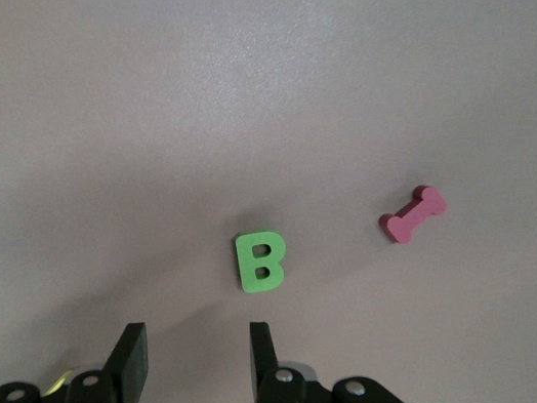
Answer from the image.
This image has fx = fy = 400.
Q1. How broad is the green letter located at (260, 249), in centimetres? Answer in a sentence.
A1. A grasp on the green letter located at (260, 249) requires a jaw opening of about 2.2 centimetres.

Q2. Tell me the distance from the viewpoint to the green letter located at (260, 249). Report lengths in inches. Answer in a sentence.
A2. The range from the camera to the green letter located at (260, 249) is 8.0 inches.

